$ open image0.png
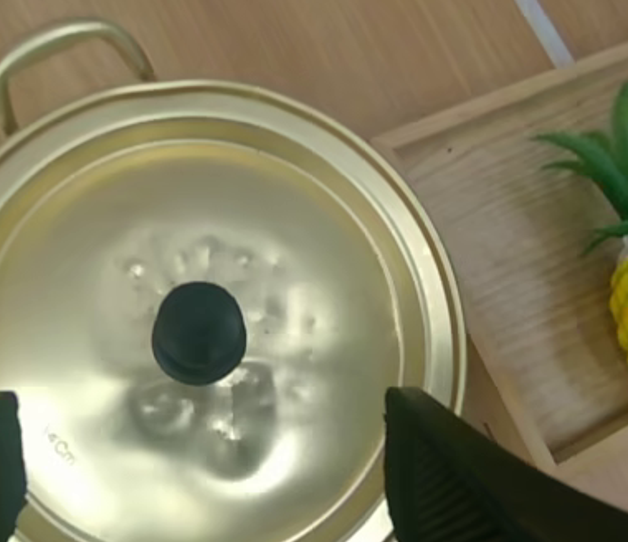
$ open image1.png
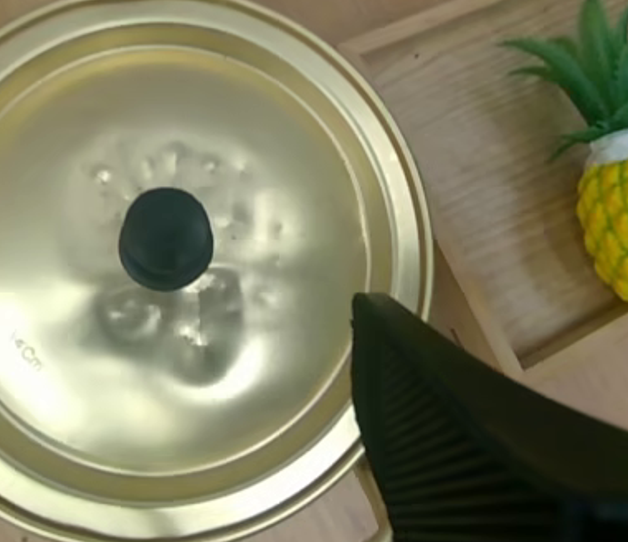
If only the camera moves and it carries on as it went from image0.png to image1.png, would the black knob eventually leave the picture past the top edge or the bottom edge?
the top edge
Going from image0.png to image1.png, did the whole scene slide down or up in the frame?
up
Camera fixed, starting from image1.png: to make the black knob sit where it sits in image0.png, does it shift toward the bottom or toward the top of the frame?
toward the bottom
